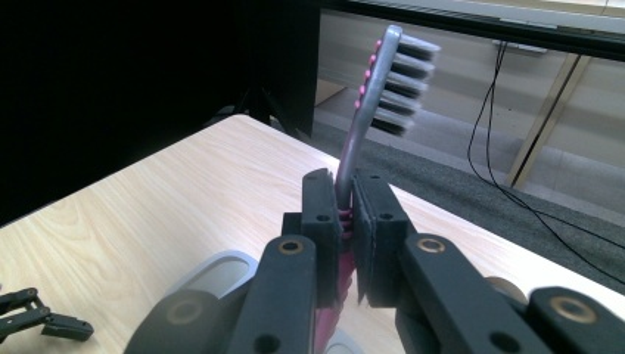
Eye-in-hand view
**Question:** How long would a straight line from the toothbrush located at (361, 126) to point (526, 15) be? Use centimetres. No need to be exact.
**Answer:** about 108 centimeters

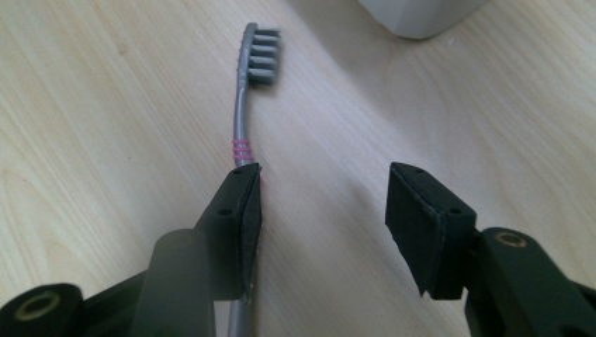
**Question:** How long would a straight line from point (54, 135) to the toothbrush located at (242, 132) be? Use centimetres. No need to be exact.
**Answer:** about 10 centimeters

